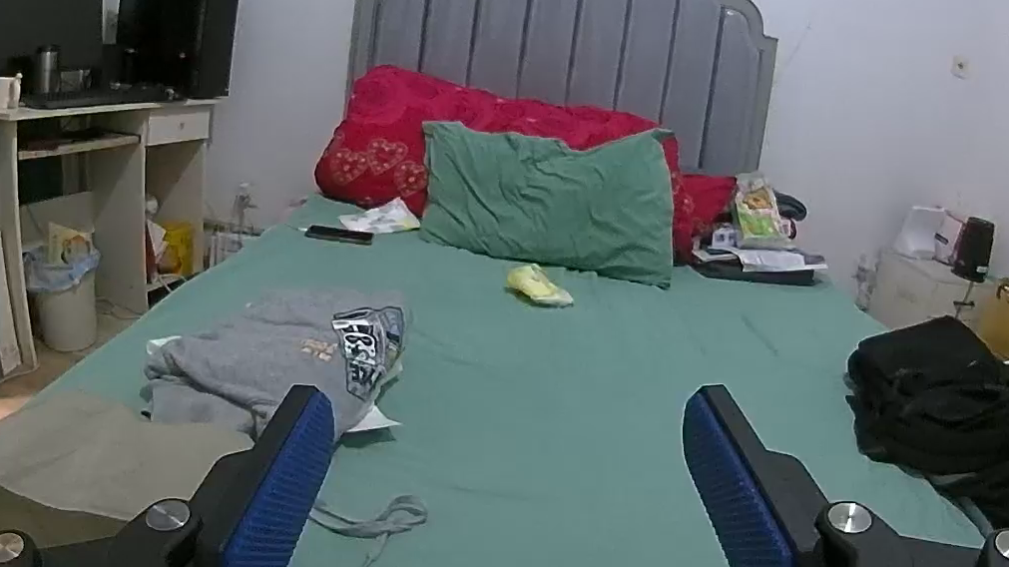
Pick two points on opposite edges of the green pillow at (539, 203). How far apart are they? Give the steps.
Actual size ~ 58.0 cm
Edges: (429, 198), (672, 210)
Size in the image = sqrt((672 - 429)**2 + (210 - 198)**2) = 243 px
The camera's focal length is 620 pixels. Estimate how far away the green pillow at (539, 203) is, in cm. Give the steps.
Depth = focal length * actual size / size in the image = 620 * 58.0 / 243 = 148.0 cm
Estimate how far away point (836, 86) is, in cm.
193.6
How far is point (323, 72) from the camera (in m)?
1.94
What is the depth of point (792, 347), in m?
1.06
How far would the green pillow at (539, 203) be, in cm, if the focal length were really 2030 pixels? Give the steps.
Depth = focal length * actual size / size in the image = 2030 * 58.0 / 243 = 484.5 cm
